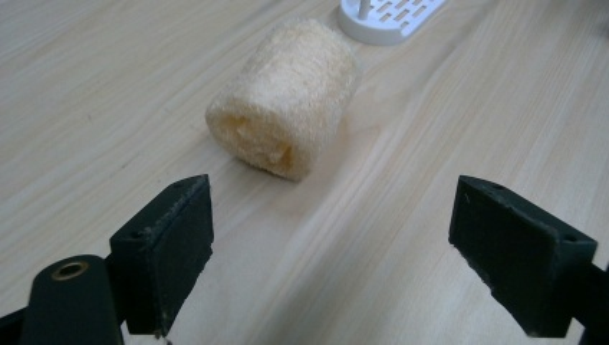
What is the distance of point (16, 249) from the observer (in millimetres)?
167

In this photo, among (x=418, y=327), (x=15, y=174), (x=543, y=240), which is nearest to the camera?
(x=543, y=240)

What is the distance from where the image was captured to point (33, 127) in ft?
0.690

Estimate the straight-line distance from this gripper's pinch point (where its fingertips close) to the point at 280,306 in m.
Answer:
0.075

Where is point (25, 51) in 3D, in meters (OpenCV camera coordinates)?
(-0.224, -0.097, 0.249)

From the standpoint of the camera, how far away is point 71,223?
0.174 m

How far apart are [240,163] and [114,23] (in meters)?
0.191

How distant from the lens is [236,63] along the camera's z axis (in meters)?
0.243

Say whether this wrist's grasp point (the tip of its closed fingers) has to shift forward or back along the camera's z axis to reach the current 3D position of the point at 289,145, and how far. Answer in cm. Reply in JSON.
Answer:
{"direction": "forward", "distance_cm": 4.1}

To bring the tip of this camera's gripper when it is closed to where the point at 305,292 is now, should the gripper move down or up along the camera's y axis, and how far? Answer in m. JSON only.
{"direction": "down", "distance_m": 0.054}

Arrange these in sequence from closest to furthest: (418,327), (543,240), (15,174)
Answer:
1. (543,240)
2. (418,327)
3. (15,174)

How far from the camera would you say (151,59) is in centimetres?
24.5

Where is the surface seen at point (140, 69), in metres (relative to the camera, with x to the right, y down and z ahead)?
(-0.126, -0.079, 0.239)

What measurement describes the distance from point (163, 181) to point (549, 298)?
185 mm

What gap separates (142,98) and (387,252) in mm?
196

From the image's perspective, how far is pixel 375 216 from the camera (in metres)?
0.177

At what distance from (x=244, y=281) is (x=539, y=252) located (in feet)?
0.422

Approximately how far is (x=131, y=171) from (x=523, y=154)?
9.84 inches

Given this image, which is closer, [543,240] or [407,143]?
[543,240]

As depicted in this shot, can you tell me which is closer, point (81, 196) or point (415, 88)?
point (81, 196)

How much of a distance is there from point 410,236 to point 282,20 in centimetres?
21.1

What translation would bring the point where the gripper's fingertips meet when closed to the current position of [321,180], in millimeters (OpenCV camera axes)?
(0, -2, 77)

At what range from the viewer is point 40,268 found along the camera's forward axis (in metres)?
0.162

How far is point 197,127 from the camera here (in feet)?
0.689

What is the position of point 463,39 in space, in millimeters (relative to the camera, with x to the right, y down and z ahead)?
(135, -112, 261)

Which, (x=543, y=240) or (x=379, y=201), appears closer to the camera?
(x=543, y=240)

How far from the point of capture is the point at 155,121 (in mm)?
213
